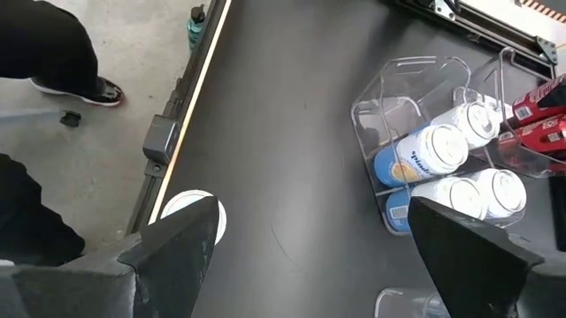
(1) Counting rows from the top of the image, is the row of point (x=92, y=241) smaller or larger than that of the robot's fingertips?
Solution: larger
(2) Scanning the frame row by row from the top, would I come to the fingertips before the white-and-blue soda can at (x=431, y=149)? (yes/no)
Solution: no
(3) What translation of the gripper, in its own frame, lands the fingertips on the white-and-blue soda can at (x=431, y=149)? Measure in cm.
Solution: right: 17.0 cm / down: 5.6 cm / forward: 24.0 cm
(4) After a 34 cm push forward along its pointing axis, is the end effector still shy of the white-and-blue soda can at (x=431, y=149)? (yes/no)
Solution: no
